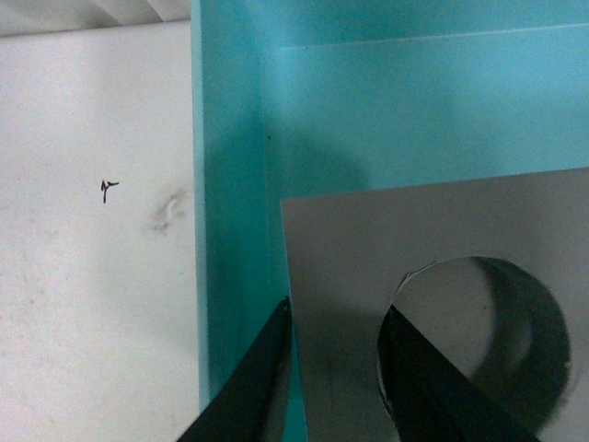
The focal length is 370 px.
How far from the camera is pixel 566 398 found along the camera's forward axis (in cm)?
9.4

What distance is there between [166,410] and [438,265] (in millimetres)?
190

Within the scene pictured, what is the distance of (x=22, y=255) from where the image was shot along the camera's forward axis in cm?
23.4

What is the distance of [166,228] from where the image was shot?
9.03 inches

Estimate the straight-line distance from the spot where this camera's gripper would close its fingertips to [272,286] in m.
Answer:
0.12

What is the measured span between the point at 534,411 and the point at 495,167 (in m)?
0.16

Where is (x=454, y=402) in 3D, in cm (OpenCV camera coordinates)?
(2.9, 3.2, 6.6)

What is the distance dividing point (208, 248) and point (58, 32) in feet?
0.76

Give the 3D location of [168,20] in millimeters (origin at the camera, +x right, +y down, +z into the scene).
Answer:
(-83, -135, 240)

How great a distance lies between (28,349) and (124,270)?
0.254 feet

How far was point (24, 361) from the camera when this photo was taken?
227 mm

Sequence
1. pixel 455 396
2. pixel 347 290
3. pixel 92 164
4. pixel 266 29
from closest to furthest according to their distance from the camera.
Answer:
pixel 455 396, pixel 347 290, pixel 266 29, pixel 92 164

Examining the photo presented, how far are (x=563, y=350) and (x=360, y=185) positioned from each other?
0.460ft

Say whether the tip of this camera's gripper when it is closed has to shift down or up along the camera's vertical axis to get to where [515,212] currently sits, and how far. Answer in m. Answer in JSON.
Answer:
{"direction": "up", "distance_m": 0.025}

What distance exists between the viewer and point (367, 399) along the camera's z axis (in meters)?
0.09

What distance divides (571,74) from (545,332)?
0.654ft

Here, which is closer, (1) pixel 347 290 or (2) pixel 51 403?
(1) pixel 347 290

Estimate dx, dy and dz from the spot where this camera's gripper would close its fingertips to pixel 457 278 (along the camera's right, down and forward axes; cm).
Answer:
(3.9, -0.6, 0.5)

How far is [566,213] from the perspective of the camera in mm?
95

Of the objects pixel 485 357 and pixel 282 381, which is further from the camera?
pixel 485 357

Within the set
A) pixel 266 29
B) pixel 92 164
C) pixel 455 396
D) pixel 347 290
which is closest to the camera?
pixel 455 396

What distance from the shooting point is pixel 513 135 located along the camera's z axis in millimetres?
221

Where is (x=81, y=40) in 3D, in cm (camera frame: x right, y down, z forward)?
(-14.5, -12.7, 24.8)

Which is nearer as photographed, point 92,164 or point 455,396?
point 455,396

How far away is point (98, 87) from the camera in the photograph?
0.799ft

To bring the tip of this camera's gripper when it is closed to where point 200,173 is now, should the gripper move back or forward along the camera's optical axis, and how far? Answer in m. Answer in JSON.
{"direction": "forward", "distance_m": 0.023}

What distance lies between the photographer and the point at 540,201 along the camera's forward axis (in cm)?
9.5
